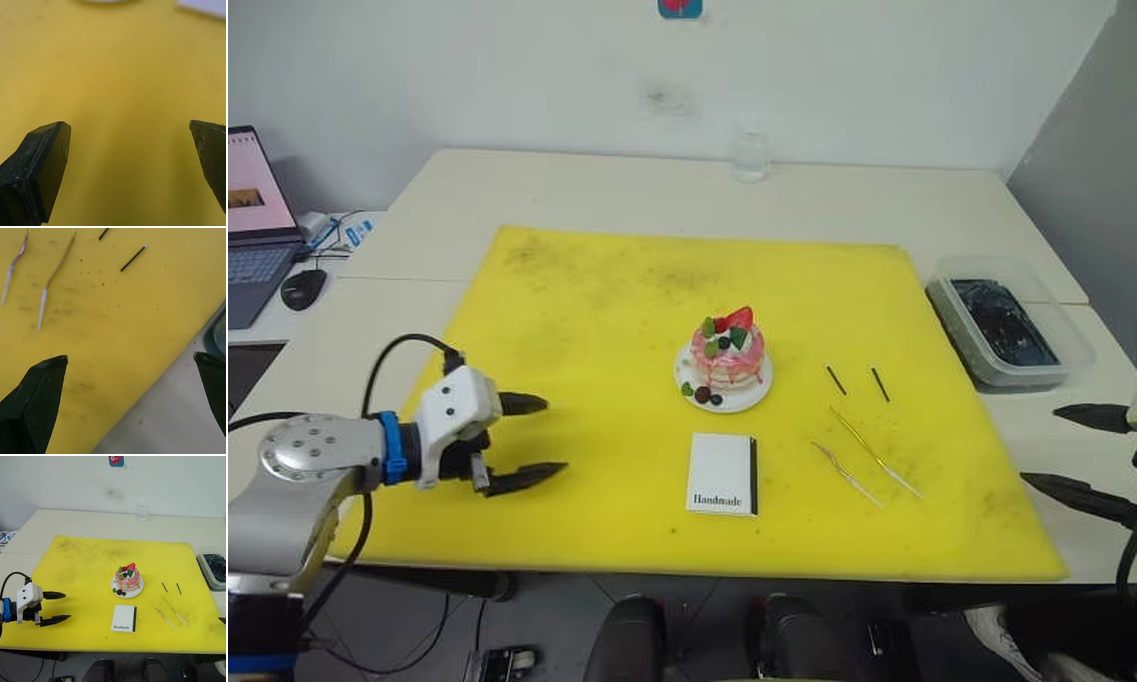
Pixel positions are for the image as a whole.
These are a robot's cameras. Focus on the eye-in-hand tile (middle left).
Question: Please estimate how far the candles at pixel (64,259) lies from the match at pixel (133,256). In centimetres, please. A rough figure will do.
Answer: Approx. 8 centimetres.

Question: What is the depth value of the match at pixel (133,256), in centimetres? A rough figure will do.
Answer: Approx. 21 centimetres.

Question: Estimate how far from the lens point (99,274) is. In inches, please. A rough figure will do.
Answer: Approx. 8 inches.

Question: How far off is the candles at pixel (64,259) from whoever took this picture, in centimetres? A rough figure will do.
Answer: Approx. 20 centimetres.

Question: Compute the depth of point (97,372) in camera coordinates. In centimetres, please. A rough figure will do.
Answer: Approx. 17 centimetres.

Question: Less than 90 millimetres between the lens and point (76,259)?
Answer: No.

